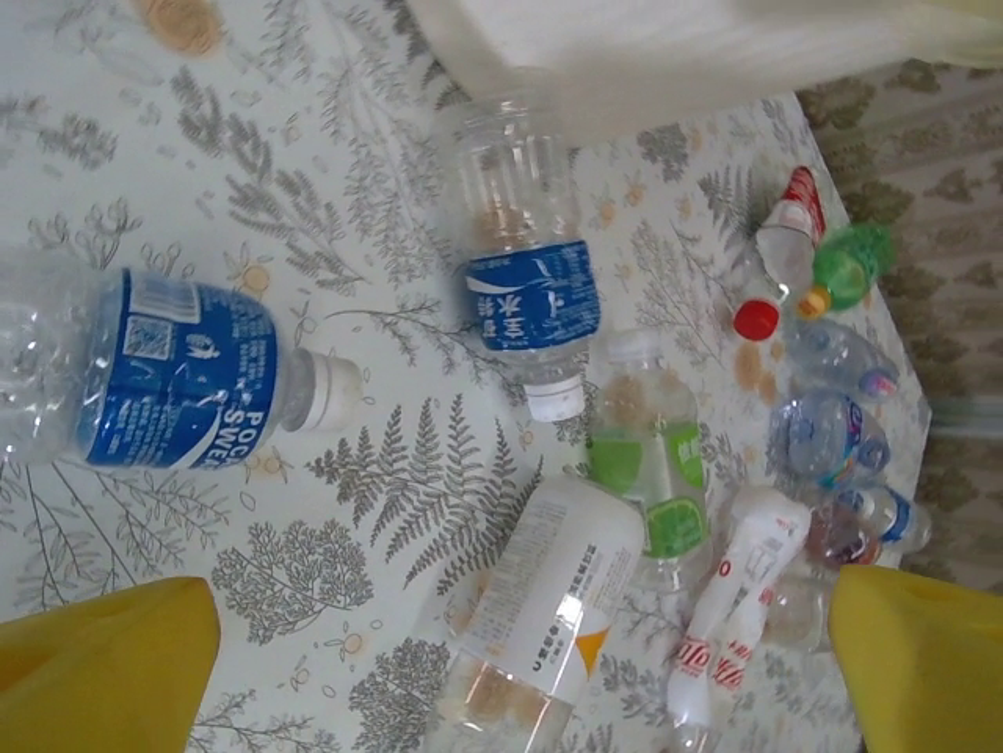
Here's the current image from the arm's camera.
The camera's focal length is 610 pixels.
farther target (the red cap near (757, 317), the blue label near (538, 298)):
the red cap
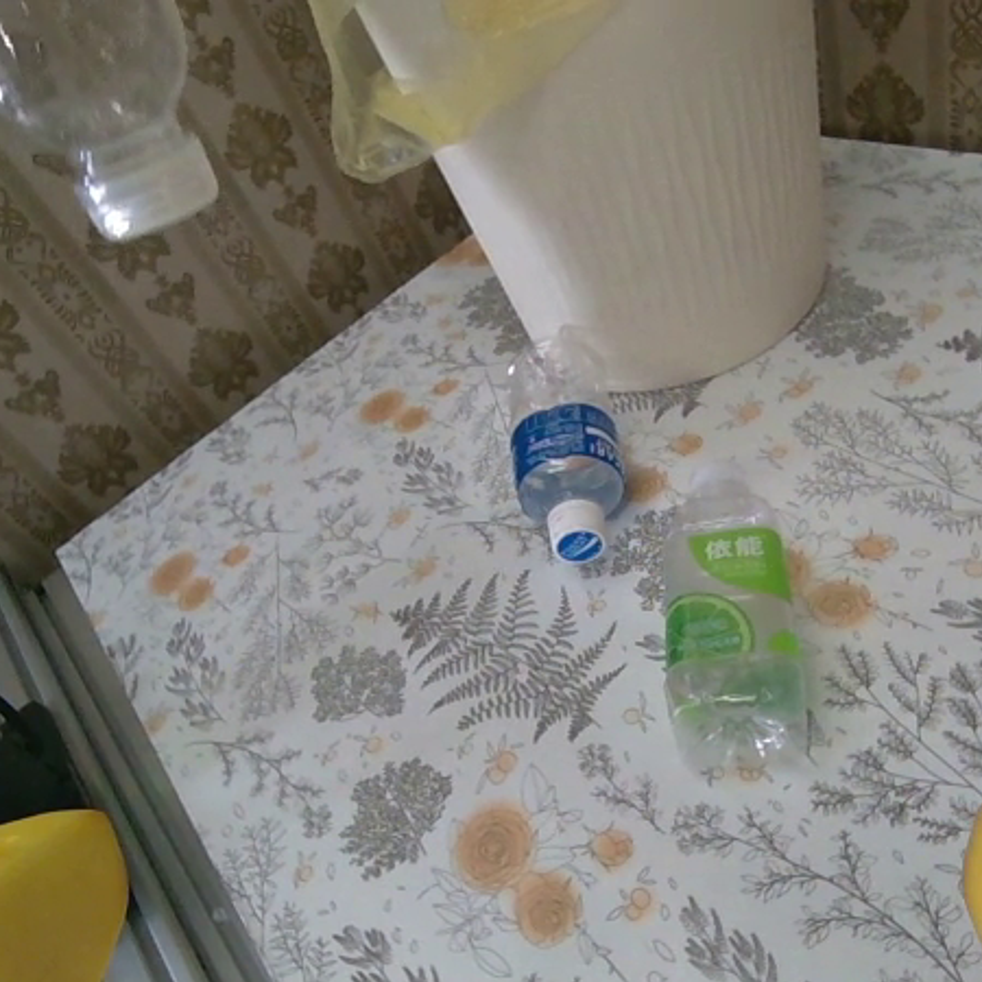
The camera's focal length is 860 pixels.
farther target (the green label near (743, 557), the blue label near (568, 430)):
the blue label
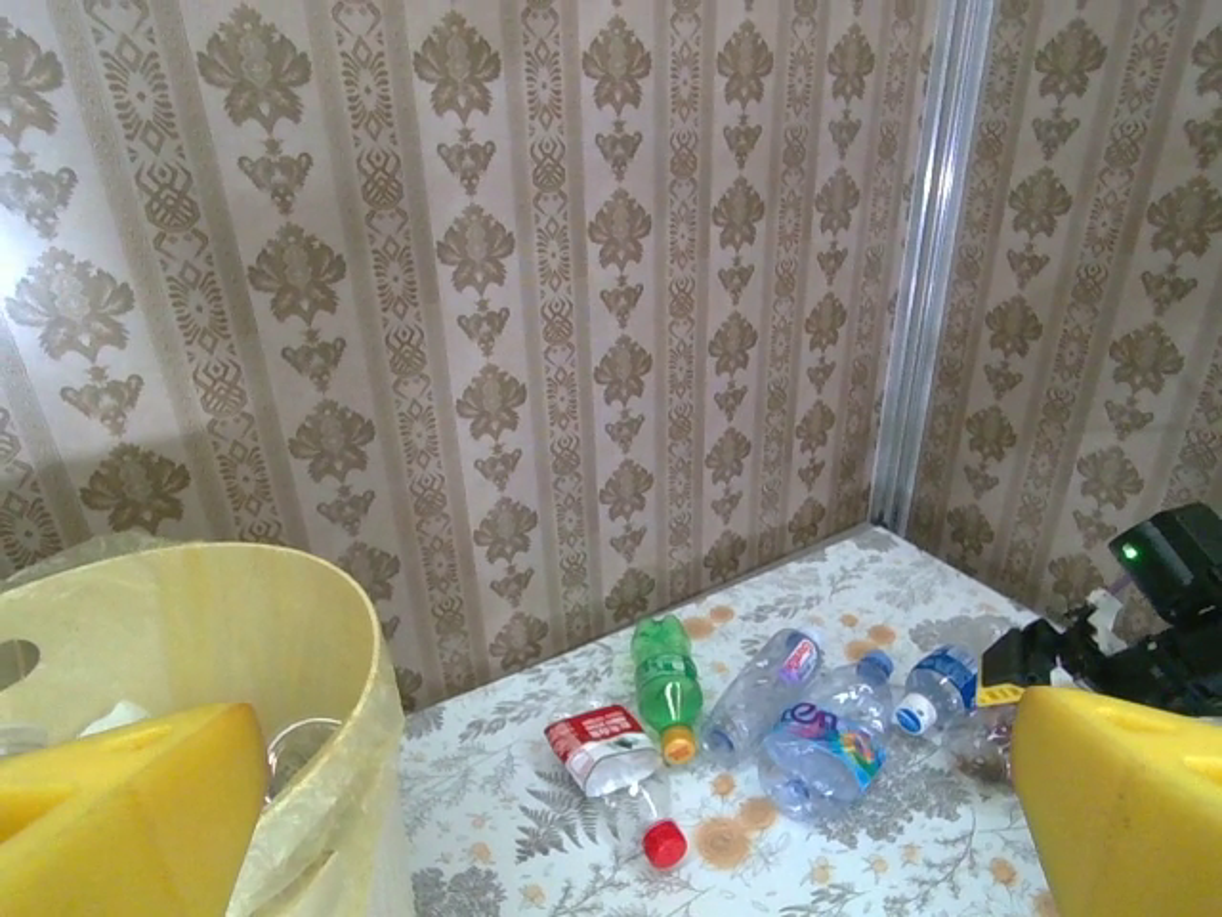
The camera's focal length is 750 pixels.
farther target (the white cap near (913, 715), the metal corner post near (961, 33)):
the metal corner post
